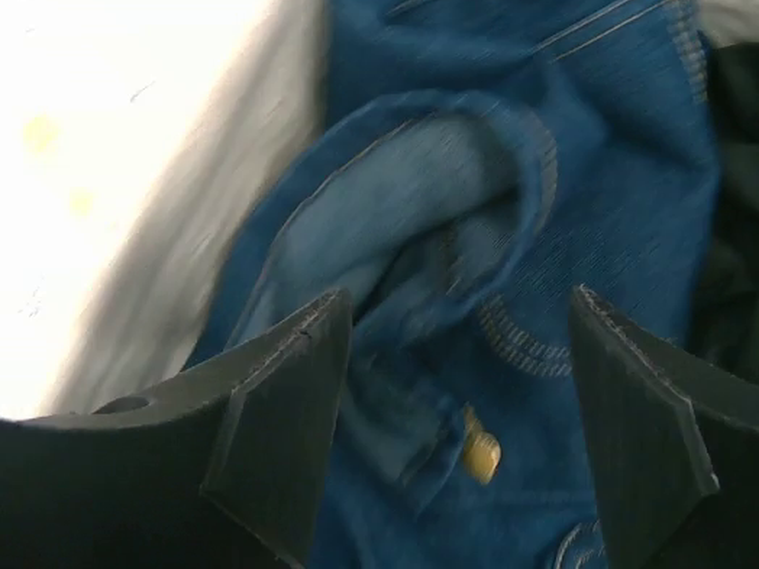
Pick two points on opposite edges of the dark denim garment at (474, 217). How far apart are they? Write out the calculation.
Real size ~ 14.4 cm
Endpoints: (301, 156), (689, 294)
Size in the image = sqrt((689 - 301)**2 + (294 - 156)**2) = 412 px
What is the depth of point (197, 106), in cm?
14.0
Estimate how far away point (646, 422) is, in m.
0.08
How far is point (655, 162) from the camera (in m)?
0.20
